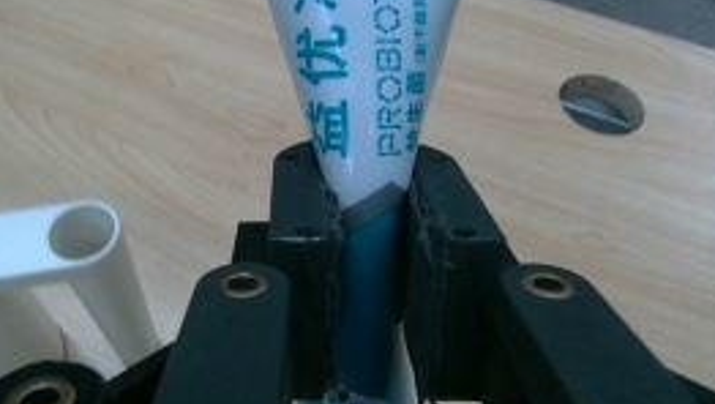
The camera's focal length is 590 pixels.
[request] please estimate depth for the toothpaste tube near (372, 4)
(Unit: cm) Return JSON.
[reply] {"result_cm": 7.9}
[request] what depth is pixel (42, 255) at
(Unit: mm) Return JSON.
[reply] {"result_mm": 167}
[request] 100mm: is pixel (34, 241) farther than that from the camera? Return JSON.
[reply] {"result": true}
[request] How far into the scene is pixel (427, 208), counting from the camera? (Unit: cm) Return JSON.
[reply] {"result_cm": 8.7}
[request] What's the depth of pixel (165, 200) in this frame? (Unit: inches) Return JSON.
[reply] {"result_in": 11.6}
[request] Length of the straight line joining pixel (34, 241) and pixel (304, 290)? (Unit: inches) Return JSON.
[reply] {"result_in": 5.0}
